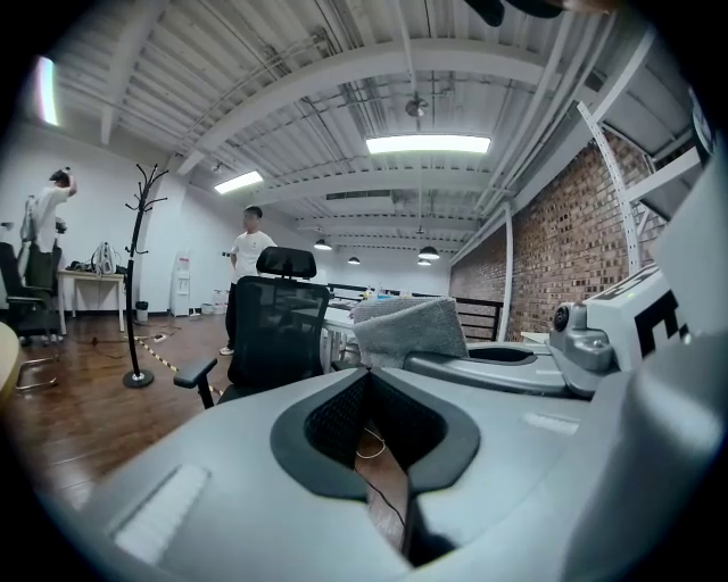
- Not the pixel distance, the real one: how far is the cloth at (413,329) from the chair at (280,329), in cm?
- 87.2 cm.
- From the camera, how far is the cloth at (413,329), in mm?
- 128 mm.
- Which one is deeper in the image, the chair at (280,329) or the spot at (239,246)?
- The spot at (239,246).
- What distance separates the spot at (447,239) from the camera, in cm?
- 481.5 cm.
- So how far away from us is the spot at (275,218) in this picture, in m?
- 4.437 m.
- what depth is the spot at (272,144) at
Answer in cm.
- 202.2 cm.
